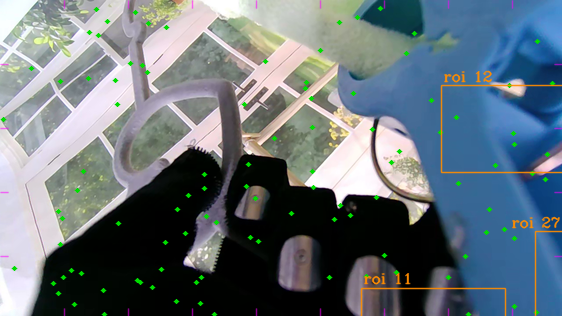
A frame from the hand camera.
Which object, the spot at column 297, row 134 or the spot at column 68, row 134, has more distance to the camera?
The spot at column 68, row 134
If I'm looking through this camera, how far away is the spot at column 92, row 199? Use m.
0.550 m
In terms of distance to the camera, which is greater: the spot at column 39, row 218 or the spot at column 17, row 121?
The spot at column 17, row 121
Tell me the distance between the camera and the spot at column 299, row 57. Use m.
0.591 m
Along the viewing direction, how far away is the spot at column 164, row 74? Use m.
0.642 m
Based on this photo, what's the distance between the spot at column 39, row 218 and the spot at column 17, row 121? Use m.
0.341 m
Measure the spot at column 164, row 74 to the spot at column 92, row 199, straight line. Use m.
0.356 m
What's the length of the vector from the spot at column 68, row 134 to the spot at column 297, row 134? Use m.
0.621 m
